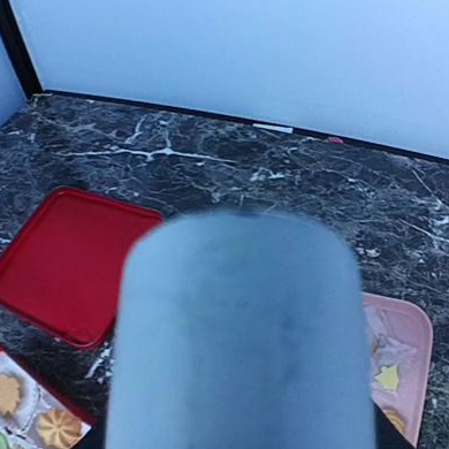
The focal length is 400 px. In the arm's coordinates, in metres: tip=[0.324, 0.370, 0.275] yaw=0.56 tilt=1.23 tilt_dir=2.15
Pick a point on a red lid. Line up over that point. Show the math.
Red lid: at (56, 276)
Going straight down, the gripper lands: below the image
Error right in the image: about -0.227 m
Error up in the image: about 0.184 m
Image right, in the arm's axes = (cos(yaw), sin(yaw)) = (cos(0.56), sin(0.56)) = (0.847, 0.531)
Image up, in the arm's axes = (-sin(yaw), cos(yaw)) = (-0.531, 0.847)
Move = error right * image right + error up * image up = -0.227 * (0.847, 0.531) + 0.184 * (-0.531, 0.847) = (-0.290, 0.035) m
New position = tip + move = (0.324, 0.370) + (-0.290, 0.035) = (0.034, 0.405) m
Distance to move = sqrt((-0.290)^2 + 0.035^2) = 0.292 m
Lined up before the move (within 0.02 m)? 0.292 >= 0.02, so no
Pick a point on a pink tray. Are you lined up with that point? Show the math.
Pink tray: at (409, 324)
Going straight down, the gripper lands: below the image
Error right in the image: about 0.152 m
Error up in the image: about 0.117 m
Image right, in the arm's axes = (cos(yaw), sin(yaw)) = (cos(0.56), sin(0.56)) = (0.847, 0.531)
Image up, in the arm's axes = (-sin(yaw), cos(yaw)) = (-0.531, 0.847)
Move = error right * image right + error up * image up = 0.152 * (0.847, 0.531) + 0.117 * (-0.531, 0.847) = (0.067, 0.180) m
New position = tip + move = (0.324, 0.370) + (0.067, 0.180) = (0.391, 0.550) m
Distance to move = sqrt(0.067^2 + 0.180^2) = 0.192 m
Lined up (within 0.02 m)? 0.192 >= 0.02, so no
